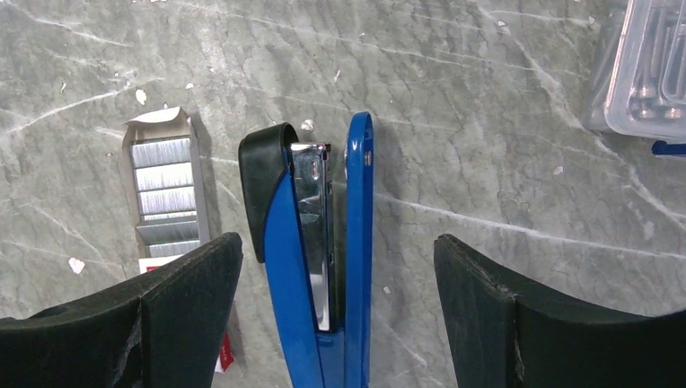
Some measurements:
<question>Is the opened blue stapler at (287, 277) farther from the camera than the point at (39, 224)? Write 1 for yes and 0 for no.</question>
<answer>0</answer>
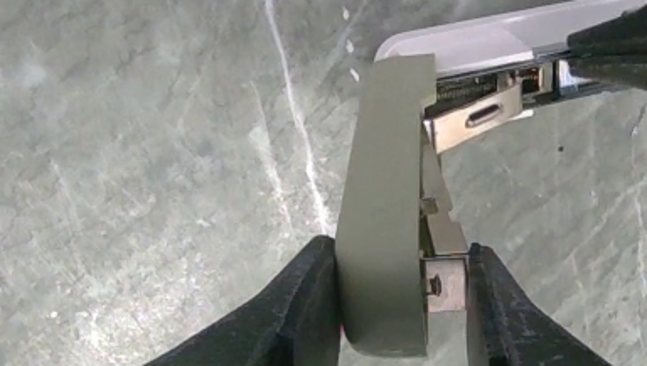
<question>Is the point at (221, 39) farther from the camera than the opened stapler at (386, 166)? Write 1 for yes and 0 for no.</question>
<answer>1</answer>
